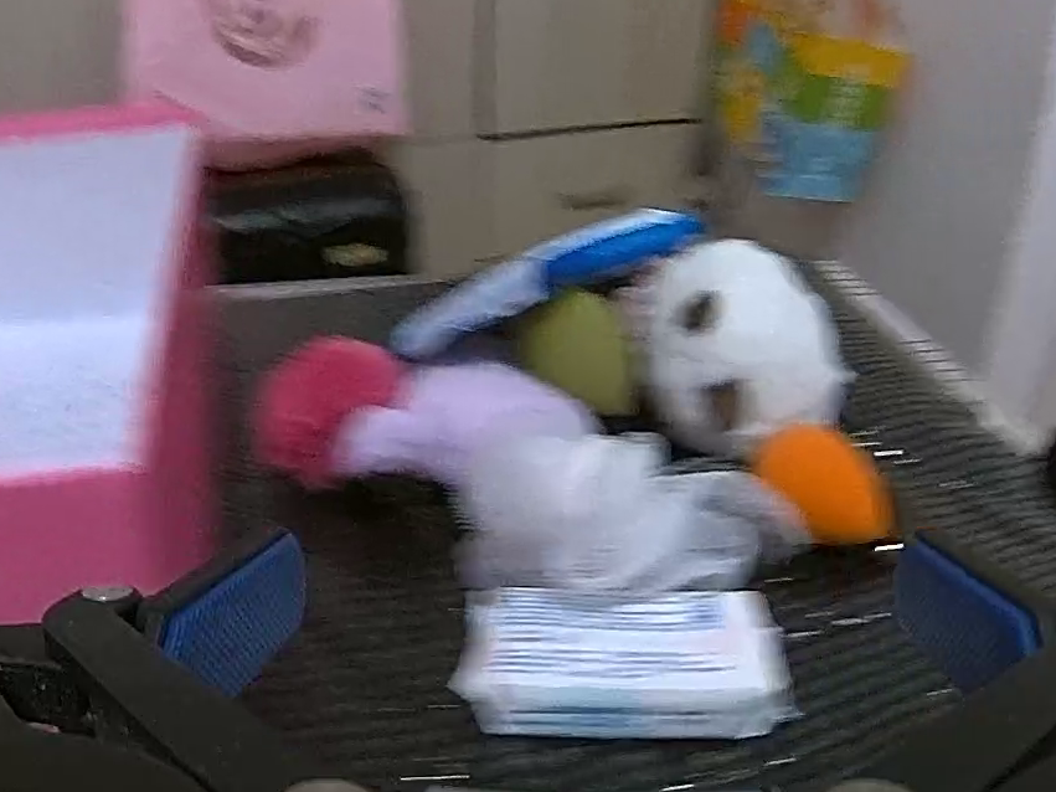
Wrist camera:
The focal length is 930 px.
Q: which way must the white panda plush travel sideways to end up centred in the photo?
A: left
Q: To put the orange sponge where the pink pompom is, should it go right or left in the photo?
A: left
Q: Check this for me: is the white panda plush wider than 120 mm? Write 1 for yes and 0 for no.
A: 0
